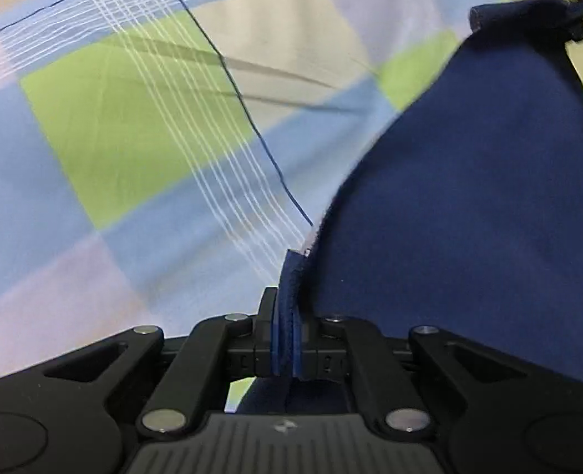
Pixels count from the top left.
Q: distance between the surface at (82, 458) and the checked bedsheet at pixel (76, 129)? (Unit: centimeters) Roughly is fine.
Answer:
29
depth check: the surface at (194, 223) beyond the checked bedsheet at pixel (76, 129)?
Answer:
Yes
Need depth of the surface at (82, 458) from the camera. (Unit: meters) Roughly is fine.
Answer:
0.05
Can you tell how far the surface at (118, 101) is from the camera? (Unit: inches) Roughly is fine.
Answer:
11
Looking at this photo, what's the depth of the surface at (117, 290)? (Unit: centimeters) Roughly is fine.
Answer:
29
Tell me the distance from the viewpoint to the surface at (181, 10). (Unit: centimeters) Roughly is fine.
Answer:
31
